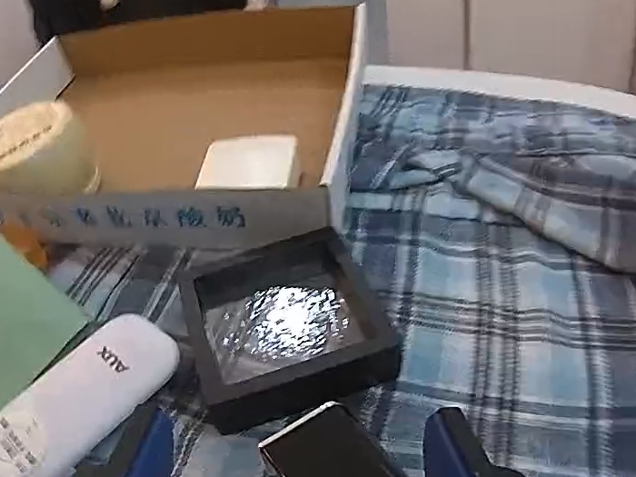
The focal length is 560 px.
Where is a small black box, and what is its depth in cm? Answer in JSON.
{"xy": [286, 320], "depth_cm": 22.0}
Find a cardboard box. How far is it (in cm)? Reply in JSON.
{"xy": [155, 91], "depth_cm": 36.5}
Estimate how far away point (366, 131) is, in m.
0.305
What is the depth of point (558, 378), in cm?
18.0
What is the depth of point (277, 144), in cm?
26.7
